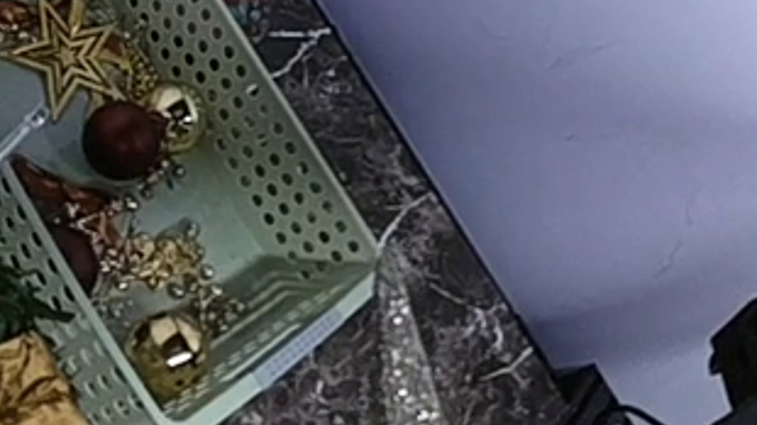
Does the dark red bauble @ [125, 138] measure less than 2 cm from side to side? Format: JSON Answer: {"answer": false}
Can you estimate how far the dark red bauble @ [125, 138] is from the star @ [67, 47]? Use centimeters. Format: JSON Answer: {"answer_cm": 9.0}
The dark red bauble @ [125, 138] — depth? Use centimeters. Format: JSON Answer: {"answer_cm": 48.0}
